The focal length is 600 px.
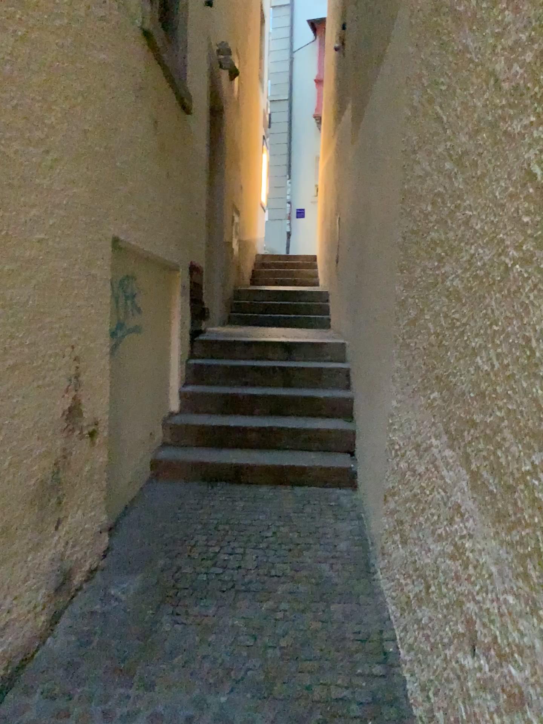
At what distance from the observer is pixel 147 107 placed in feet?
11.2

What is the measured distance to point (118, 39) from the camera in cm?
281

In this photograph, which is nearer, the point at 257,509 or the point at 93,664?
the point at 93,664

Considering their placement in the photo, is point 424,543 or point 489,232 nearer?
point 489,232

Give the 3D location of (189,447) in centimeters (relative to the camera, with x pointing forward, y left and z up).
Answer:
(419, 56, -65)

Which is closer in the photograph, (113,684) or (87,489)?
(113,684)

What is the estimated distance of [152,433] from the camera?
4152mm

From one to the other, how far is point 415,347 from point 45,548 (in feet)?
5.00

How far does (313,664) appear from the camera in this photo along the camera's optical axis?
205 cm

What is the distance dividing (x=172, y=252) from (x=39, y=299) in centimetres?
231

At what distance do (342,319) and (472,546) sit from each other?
3.74m

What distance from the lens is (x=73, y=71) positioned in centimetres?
224

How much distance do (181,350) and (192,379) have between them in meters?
0.25

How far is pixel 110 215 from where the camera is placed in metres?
2.83

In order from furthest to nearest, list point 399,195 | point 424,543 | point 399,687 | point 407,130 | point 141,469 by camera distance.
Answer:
point 141,469 > point 399,195 > point 407,130 > point 399,687 > point 424,543

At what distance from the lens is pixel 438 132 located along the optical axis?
1.81m

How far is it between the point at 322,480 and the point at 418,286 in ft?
7.20

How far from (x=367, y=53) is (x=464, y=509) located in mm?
3251

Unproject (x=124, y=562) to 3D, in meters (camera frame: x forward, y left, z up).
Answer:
(2.73, 0.66, -0.95)

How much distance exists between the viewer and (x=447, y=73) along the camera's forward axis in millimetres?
1705

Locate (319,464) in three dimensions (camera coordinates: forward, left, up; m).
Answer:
(3.85, -0.32, -0.70)

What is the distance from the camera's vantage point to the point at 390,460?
2.43m

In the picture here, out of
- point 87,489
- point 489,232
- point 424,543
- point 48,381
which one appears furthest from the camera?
point 87,489
